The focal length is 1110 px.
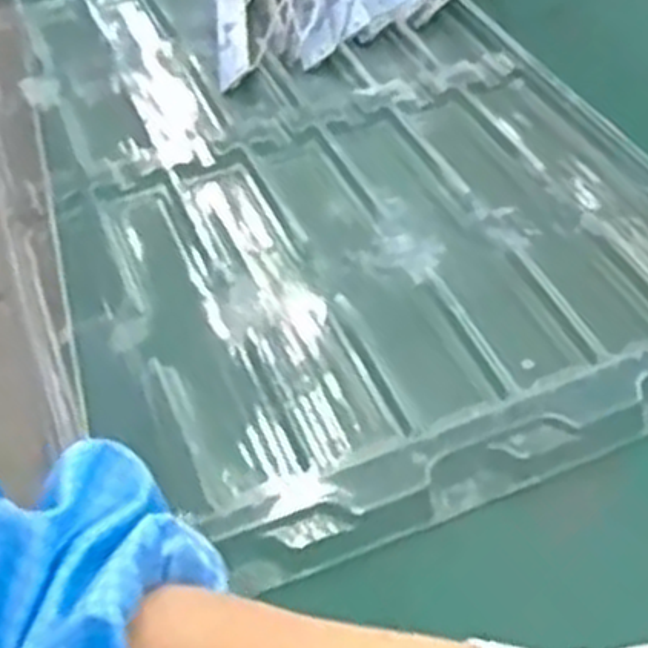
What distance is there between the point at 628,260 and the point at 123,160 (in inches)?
10.77

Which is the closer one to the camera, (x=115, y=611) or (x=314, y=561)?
(x=115, y=611)

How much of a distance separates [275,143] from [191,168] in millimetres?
50

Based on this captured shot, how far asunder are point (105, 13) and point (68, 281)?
261 millimetres

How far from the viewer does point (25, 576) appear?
0.304 metres

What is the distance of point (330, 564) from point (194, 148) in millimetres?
269

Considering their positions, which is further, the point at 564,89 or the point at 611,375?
the point at 564,89

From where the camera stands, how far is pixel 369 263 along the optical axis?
0.538m

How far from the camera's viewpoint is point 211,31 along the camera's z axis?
690mm

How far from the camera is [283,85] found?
2.154ft

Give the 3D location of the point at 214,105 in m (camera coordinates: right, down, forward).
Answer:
(-0.064, -0.127, 0.639)

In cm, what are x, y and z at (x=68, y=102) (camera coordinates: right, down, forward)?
(-15.3, -13.3, 66.5)

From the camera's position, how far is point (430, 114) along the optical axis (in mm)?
621

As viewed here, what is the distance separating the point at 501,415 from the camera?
450 mm

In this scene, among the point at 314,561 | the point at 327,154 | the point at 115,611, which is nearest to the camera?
the point at 115,611

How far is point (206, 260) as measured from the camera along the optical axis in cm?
54.7

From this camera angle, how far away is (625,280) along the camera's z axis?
0.521 m

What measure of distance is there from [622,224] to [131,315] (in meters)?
0.243

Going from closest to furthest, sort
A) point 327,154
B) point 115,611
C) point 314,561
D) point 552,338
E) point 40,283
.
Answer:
point 115,611 → point 314,561 → point 552,338 → point 40,283 → point 327,154

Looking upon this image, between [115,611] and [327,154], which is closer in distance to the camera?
[115,611]

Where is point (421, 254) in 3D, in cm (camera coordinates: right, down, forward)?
(4.7, -3.4, 53.9)

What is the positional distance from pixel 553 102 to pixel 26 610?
42.3 cm

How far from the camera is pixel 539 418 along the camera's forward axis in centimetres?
44.3
